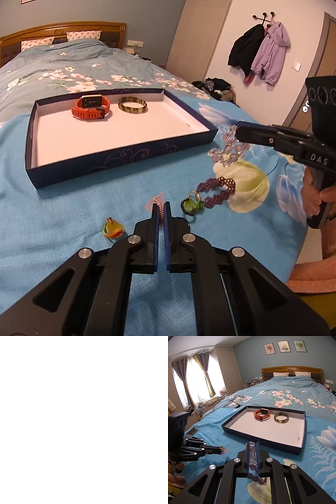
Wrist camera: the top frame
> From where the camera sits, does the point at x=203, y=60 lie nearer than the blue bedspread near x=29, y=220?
No.
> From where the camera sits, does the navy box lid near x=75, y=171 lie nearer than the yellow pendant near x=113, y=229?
No.
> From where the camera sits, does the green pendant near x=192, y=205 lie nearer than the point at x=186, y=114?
Yes.
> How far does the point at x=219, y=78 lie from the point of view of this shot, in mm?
1667mm.
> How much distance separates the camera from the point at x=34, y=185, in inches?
5.0in.
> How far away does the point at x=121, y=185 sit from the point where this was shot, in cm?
17.3cm.
